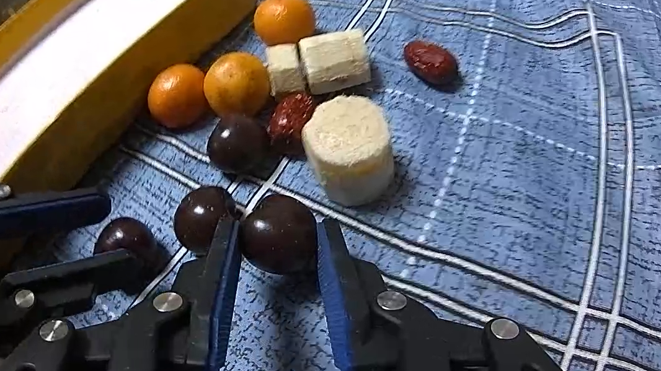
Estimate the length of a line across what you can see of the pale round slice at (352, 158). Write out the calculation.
True size ≈ 4.1 cm
Edges: (333, 99), (367, 202)
Size in pixels = √((367 - 333)² + (202 - 99)²) = 108 px
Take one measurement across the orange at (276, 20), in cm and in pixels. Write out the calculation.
True size ≈ 3.5 cm
Edges: (253, 23), (314, 16)
Size in pixels = √((314 - 253)² + (23 - 16)²) = 61 px
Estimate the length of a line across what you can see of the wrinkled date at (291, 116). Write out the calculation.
True size ≈ 2.8 cm
Edges: (280, 153), (299, 93)
Size in pixels = √((299 - 280)² + (153 - 93)²) = 63 px
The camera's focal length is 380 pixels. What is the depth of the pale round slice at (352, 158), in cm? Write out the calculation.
Depth = focal length × true size / size in pixels = 380 × 4.1 / 108 = 14.4 cm
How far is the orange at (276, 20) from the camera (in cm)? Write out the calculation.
Depth = focal length × true size / size in pixels = 380 × 3.5 / 61 = 21.8 cm
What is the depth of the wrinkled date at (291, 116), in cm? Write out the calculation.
Depth = focal length × true size / size in pixels = 380 × 2.8 / 63 = 16.9 cm
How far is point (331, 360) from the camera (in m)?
0.107
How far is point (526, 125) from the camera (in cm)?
14.3
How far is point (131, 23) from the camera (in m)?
0.293
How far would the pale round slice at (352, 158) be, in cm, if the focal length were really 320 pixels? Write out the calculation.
Depth = focal length × true size / size in pixels = 320 × 4.1 / 108 = 12.1 cm
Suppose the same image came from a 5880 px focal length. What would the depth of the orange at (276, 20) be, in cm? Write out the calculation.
Depth = focal length × true size / size in pixels = 5880 × 3.5 / 61 = 337.4 cm
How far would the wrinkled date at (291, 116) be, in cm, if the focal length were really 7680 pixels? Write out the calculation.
Depth = focal length × true size / size in pixels = 7680 × 2.8 / 63 = 341.3 cm
